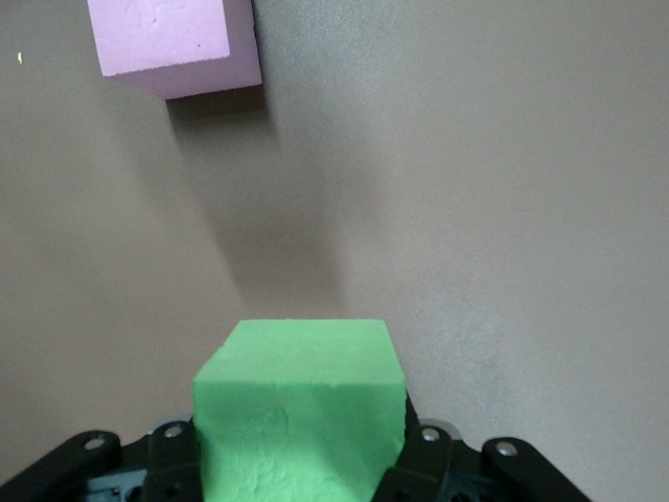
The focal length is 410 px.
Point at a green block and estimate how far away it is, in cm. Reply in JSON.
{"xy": [298, 400], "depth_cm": 10.7}
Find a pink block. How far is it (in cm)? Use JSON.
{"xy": [170, 49], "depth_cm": 17.8}
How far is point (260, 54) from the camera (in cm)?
23.0
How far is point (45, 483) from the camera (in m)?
0.091
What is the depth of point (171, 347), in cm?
26.8
